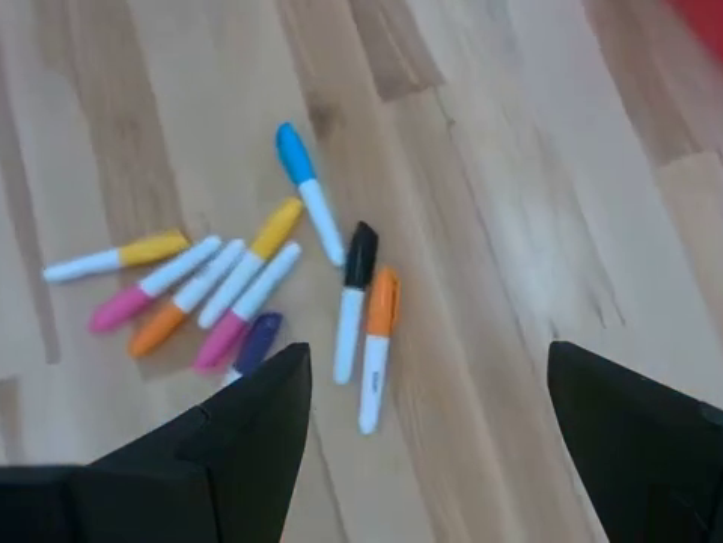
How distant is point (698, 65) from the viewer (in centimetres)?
27.0

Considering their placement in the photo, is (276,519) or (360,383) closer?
(276,519)

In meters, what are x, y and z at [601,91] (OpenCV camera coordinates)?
(0.138, -0.103, 0.274)

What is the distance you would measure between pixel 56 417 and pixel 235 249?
0.140 m

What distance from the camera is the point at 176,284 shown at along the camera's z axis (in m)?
0.284

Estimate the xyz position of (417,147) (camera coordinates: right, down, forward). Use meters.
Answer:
(0.033, -0.072, 0.282)

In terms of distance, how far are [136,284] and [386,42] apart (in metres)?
0.202

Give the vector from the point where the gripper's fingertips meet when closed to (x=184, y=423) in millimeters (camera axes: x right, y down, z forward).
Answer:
(-40, 3, -38)

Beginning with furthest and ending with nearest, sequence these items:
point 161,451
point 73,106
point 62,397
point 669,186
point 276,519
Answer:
point 73,106, point 62,397, point 669,186, point 276,519, point 161,451

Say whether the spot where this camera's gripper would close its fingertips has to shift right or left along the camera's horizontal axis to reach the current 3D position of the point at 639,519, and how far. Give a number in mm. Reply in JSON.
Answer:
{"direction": "right", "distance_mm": 28}

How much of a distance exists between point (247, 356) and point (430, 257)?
0.113 metres

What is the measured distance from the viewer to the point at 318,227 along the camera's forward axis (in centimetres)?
27.3

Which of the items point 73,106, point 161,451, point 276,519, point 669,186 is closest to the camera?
point 161,451

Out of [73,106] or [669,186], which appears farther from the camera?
[73,106]

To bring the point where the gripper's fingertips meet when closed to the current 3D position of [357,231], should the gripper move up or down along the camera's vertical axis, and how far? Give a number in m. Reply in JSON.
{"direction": "up", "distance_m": 0.041}

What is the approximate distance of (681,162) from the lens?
0.263m

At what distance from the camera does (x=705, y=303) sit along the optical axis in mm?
251

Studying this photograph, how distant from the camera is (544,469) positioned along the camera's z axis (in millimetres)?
249

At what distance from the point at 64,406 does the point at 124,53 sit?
216 millimetres

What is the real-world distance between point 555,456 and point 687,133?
0.632ft

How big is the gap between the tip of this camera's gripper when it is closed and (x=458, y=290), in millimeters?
164

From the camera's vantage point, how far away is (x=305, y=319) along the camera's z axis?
0.275 metres

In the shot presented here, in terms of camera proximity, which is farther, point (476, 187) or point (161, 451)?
point (476, 187)

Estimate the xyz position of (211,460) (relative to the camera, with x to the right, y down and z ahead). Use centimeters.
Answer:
(-1.8, 2.3, 6.1)

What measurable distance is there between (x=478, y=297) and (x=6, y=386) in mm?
275

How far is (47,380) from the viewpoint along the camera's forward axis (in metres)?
0.286

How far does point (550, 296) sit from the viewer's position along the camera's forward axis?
0.261m
